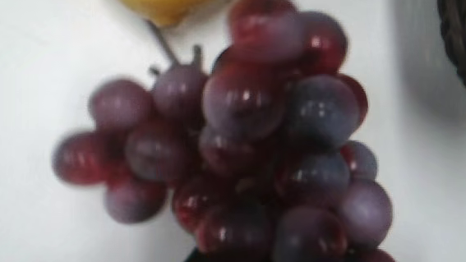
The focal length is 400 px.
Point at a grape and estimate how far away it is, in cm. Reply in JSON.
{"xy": [364, 210], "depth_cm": 10.1}
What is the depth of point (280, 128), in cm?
9.5
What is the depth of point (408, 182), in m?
0.168
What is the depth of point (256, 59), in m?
0.095
